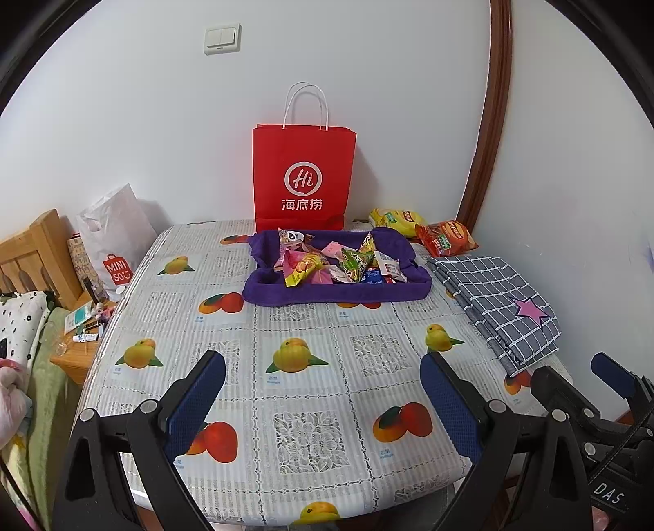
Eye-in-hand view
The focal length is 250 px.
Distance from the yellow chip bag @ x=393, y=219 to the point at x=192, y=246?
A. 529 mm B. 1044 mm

A. 529 mm

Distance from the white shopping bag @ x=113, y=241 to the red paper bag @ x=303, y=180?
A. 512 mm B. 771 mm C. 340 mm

A. 512 mm

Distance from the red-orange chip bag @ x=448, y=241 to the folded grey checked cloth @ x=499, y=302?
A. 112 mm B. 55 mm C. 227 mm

C. 227 mm

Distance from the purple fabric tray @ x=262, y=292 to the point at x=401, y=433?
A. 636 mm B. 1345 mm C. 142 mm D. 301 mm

D. 301 mm

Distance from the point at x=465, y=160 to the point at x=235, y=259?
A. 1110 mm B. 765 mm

B. 765 mm

